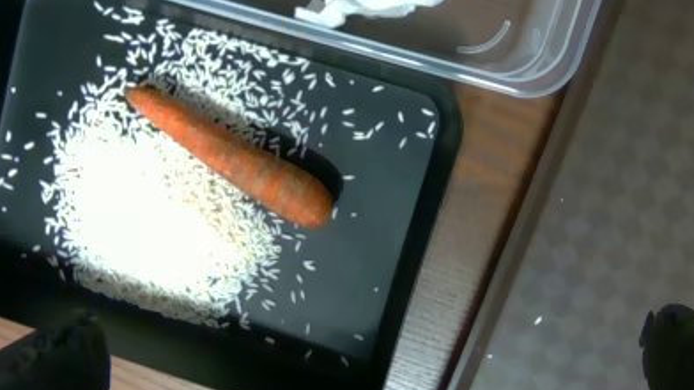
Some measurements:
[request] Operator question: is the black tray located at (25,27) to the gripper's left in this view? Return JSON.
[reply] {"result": true}
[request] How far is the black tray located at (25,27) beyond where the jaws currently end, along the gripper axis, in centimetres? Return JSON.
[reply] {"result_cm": 25.5}
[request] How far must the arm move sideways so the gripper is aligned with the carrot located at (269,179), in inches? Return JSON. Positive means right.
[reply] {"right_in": -2.1}
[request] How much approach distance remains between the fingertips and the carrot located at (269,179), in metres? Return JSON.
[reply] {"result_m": 0.189}
